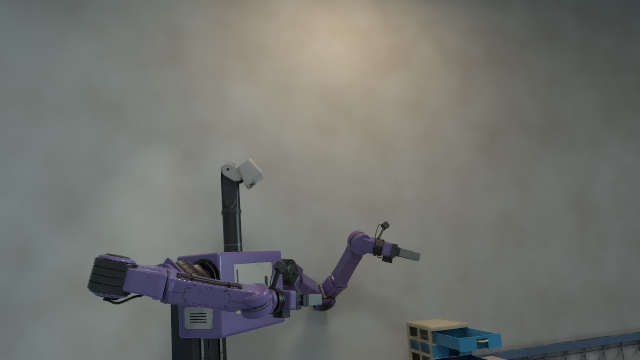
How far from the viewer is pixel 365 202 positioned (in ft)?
7.325

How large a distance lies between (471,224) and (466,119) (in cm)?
51.4

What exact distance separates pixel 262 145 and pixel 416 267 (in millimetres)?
873

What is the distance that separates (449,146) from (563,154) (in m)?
0.654

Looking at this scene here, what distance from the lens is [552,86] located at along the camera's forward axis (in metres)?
2.629

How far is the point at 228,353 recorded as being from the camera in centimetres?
196.7

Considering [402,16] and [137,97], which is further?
[402,16]

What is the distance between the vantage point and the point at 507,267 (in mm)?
2369

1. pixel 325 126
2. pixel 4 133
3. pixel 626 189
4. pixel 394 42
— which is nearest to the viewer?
pixel 4 133

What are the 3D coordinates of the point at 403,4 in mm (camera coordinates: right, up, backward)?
(411, 864, -2467)

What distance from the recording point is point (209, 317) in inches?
56.89

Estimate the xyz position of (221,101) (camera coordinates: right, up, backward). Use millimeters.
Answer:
(-420, 335, -2135)

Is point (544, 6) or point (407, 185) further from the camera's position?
point (544, 6)

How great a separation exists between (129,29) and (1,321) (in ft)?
3.993

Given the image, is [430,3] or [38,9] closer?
[38,9]

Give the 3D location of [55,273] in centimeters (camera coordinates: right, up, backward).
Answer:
(-97.8, -34.6, -185.3)

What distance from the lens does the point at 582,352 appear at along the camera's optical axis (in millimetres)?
2389

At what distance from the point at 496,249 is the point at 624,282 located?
2.461 feet

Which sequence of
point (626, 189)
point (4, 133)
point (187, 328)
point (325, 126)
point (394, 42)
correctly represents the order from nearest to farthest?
1. point (187, 328)
2. point (4, 133)
3. point (325, 126)
4. point (394, 42)
5. point (626, 189)

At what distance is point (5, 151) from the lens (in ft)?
6.163

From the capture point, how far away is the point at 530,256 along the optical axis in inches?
95.03

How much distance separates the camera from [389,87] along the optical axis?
2.366 m

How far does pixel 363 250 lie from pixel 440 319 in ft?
1.602
